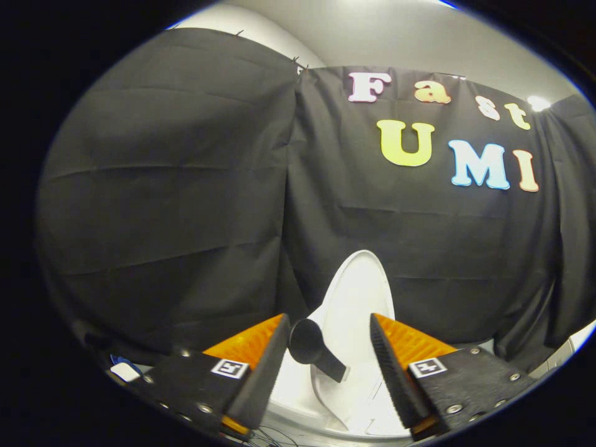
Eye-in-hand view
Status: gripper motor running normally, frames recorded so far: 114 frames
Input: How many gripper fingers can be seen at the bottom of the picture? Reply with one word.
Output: Two
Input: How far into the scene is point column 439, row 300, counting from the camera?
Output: The camera is 82.0 cm from point column 439, row 300.
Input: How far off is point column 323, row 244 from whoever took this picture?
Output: That's 107.4 cm.
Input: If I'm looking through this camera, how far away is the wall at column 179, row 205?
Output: The camera is 68.9 cm from the wall at column 179, row 205.
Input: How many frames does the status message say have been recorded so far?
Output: The status message says 114 frames have been recorded so far.
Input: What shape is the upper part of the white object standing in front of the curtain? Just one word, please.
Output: Oval
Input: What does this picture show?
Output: A gripper with black and orange fingers is in front of a white object and a dark curtain decorated with colourful letters.
